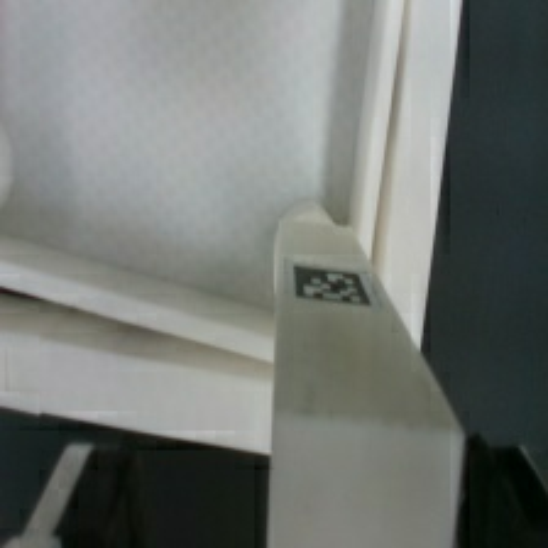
Does the spot at pixel (282, 64) fall at a range of less than 10 centimeters from the camera? -> No.
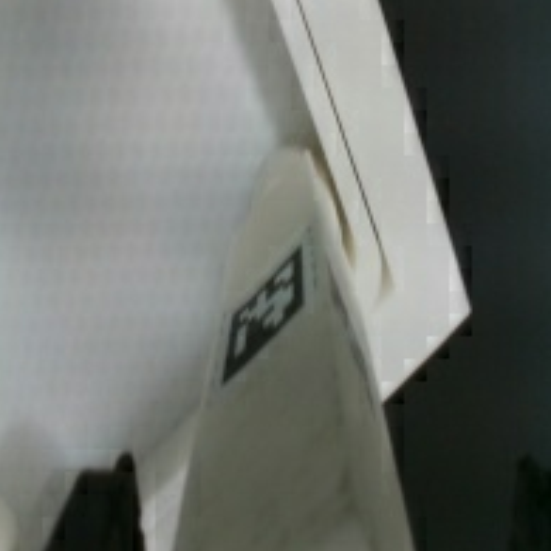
Does the spot at pixel (326, 351) fall at a range of less than 10 centimeters from the camera? -> Yes.
